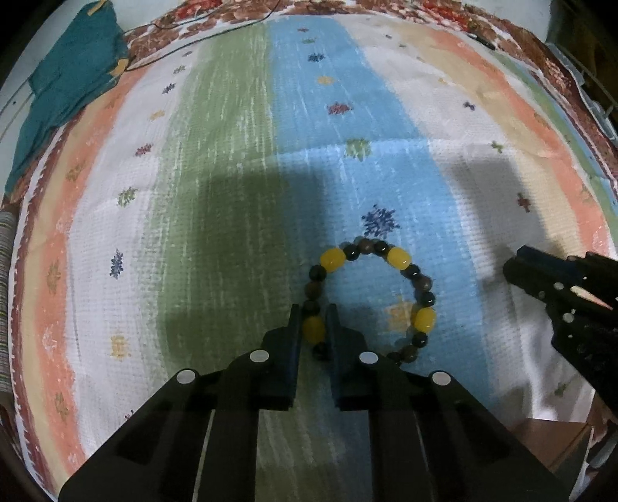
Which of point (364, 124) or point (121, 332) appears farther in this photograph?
point (364, 124)

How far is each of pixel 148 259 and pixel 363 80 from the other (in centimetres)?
24.8

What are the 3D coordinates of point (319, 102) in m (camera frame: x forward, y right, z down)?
(0.177, 0.005, -0.133)

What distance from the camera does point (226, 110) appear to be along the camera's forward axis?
178mm

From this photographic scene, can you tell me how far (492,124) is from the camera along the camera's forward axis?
0.556 ft

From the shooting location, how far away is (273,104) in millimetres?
178

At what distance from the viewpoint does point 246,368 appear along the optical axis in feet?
0.222

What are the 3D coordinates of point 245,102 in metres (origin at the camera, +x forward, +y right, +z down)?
(0.181, -0.063, -0.142)

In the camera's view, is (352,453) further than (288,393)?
Yes

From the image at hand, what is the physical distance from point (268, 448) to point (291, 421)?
2.3 centimetres

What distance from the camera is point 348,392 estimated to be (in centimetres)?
6.3

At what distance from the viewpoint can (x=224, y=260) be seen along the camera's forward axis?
5.22 inches

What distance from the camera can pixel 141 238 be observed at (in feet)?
0.447

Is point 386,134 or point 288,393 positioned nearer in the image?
point 288,393

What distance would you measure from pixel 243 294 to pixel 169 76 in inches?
13.08

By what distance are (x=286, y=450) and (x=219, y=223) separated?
14.1 cm

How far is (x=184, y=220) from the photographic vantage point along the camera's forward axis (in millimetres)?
141
